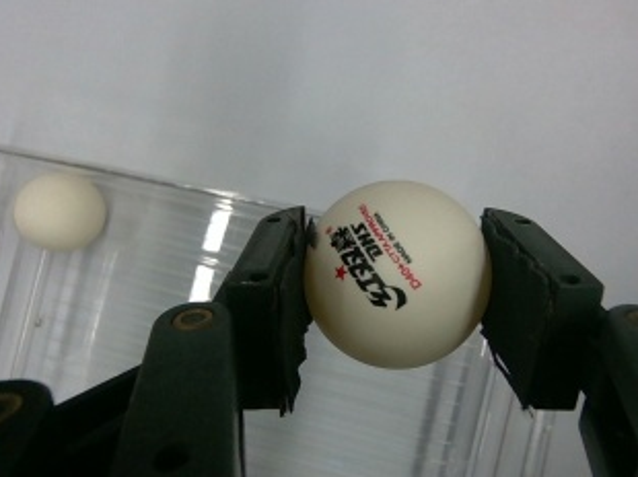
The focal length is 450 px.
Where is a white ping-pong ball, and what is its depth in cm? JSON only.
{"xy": [58, 212], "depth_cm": 21.0}
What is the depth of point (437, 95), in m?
0.239
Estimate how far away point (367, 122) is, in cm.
24.0
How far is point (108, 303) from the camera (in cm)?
24.3
